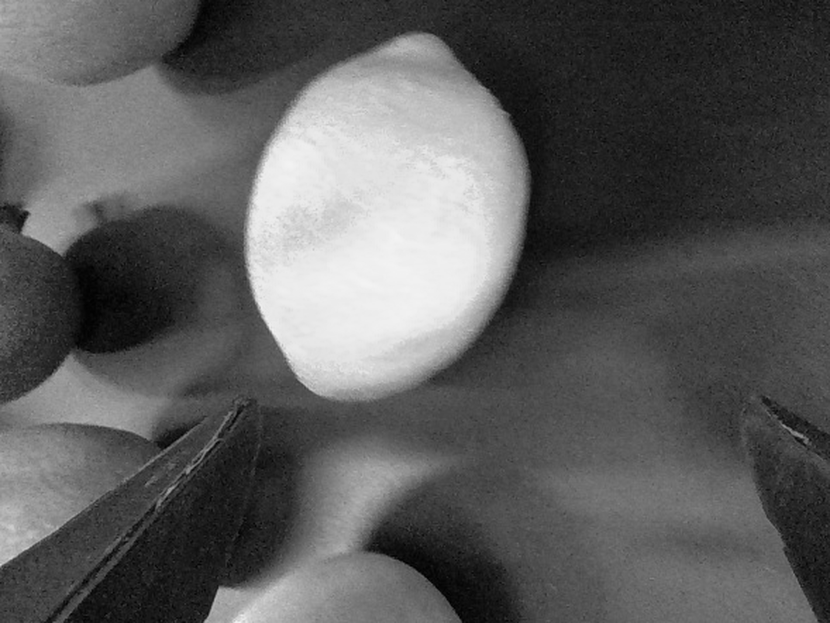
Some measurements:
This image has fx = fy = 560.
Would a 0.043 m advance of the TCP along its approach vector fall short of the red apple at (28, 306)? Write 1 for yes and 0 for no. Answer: 1
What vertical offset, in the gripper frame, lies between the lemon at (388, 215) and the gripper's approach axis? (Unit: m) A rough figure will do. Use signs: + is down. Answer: -0.03
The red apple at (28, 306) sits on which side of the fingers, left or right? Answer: left
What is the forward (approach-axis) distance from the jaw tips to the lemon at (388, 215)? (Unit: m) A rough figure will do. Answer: 0.03
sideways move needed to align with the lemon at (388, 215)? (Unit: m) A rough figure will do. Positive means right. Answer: -0.02
